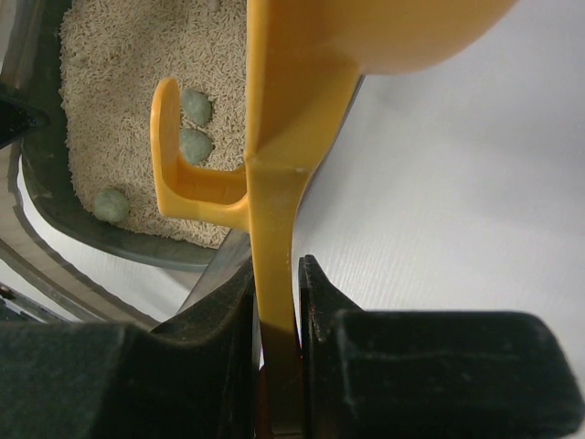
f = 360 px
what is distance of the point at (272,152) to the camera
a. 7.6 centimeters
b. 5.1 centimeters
a
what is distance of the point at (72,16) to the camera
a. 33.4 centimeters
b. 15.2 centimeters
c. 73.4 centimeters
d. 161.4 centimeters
a
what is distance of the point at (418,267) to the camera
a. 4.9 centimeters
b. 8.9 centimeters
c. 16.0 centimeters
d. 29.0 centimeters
d
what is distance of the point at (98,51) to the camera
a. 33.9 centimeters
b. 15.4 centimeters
a
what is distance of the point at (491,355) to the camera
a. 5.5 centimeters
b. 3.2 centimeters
b
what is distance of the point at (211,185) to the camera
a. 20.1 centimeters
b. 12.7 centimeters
b
